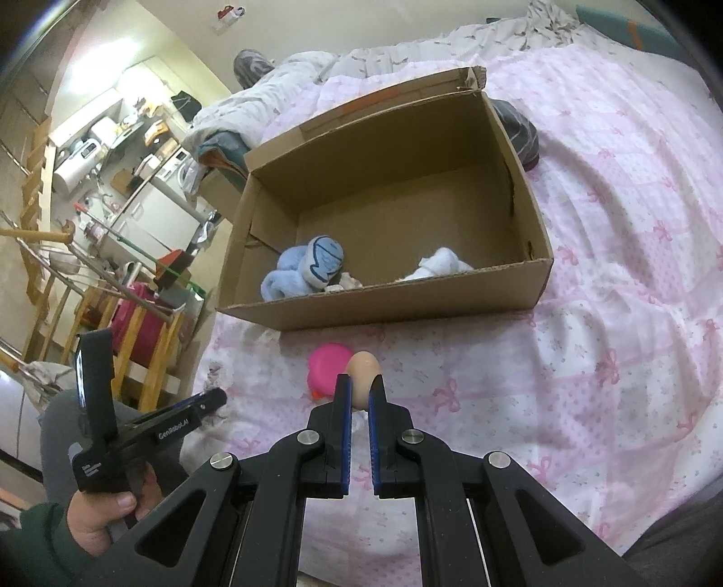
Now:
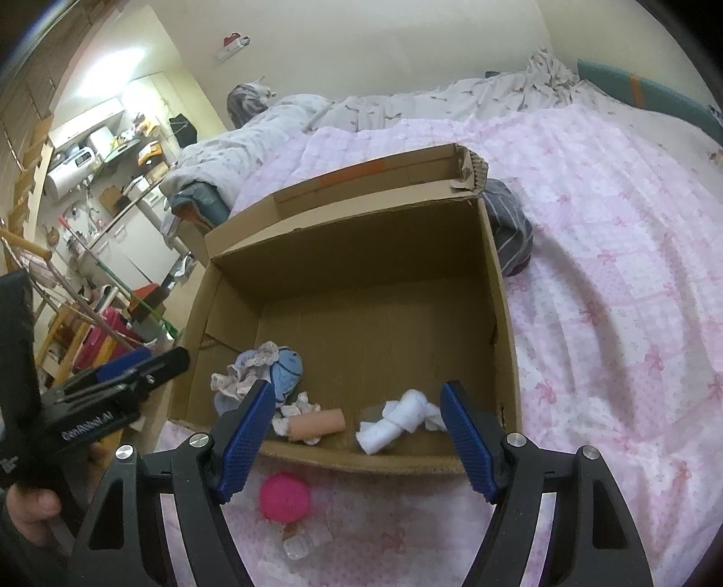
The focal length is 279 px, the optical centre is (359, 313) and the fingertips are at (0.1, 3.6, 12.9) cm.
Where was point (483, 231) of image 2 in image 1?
[488, 112]
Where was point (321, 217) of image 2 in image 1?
[348, 123]
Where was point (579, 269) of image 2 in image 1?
[581, 159]
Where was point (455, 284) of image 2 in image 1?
[473, 172]
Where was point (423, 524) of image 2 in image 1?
[474, 372]
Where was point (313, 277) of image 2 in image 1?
[345, 178]
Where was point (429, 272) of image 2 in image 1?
[448, 163]
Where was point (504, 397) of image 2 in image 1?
[531, 237]
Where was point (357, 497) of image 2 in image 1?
[405, 357]
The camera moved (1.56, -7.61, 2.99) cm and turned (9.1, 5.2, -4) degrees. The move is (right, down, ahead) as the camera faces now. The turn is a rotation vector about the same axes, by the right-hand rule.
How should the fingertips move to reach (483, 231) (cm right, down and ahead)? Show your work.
Match in image 1: (488, 112)
Lens distortion: too large to triangulate
Depth: about 17.8 cm
Right of the camera: about 8.8 cm
Down from the camera: about -5.8 cm
From the fingertips = (right, down, depth) - fingertips = (8.8, -5.8, 17.8) - (0.1, 3.6, 12.9) = (8.7, -9.4, 4.9) cm
Would closing now pinch that exact spot? no
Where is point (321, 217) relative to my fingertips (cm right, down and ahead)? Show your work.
Match in image 1: (348, 123)
Lens distortion: too large to triangulate
Depth: about 24.9 cm
Right of the camera: about -3.6 cm
Down from the camera: about -9.0 cm
From the fingertips = (right, down, depth) - fingertips = (-3.6, -9.0, 24.9) - (0.1, 3.6, 12.9) = (-3.7, -12.6, 12.0) cm
Would closing now pinch that exact spot? no
